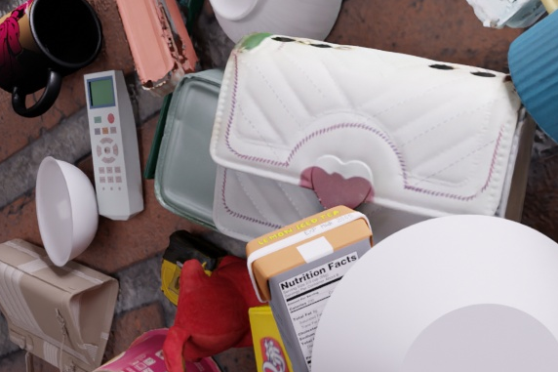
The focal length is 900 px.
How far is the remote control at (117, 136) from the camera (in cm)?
86.6
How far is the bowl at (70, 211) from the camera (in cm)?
90.5
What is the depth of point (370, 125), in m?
0.54
